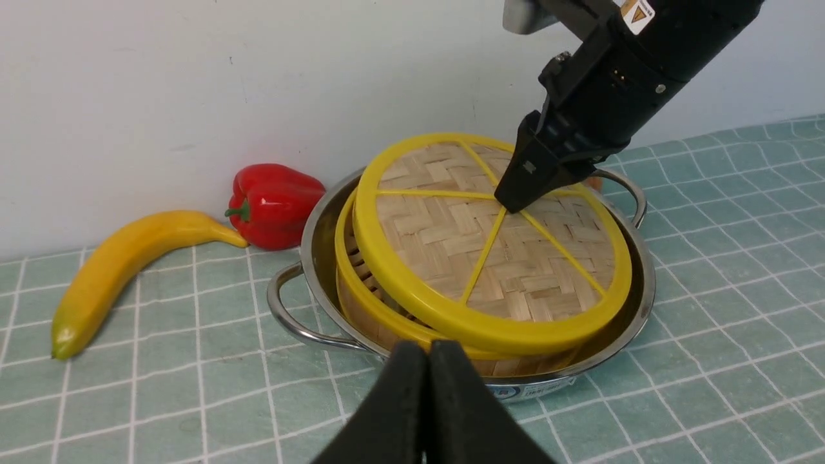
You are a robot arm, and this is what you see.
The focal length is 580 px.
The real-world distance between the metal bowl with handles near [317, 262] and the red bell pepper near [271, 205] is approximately 0.094 m.
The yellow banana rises 0.031 m from the table.
